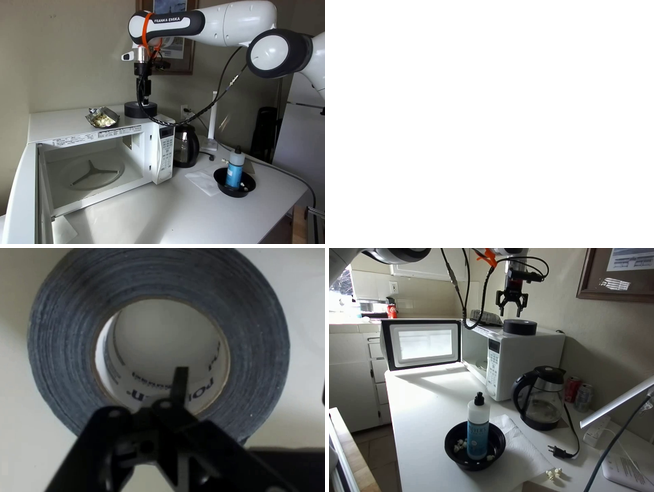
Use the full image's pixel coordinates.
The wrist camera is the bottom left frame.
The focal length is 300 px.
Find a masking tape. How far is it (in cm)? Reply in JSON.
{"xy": [255, 335], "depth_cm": 18.5}
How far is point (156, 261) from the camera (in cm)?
17.1
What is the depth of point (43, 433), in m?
0.238
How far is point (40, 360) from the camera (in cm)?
18.3
